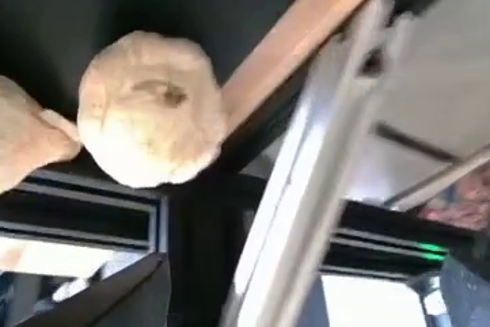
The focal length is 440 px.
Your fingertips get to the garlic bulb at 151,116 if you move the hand four centimetres to the left, four centimetres up and two centimetres forward.
